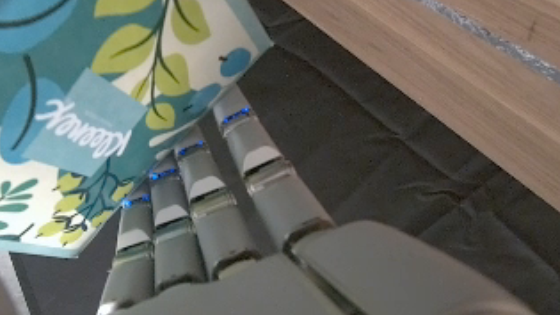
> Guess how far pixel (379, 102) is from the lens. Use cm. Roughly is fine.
69cm
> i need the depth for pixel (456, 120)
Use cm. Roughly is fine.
60cm
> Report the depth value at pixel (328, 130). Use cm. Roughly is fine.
70cm
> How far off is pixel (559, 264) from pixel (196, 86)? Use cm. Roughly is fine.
58cm
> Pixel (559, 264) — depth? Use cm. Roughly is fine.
57cm
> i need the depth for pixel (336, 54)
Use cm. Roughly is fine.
73cm
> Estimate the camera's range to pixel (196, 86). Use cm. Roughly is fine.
12cm
